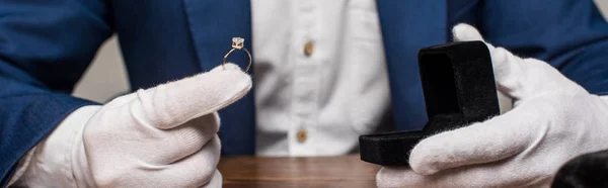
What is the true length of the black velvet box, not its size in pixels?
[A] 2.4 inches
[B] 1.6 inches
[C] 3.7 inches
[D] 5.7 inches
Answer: C
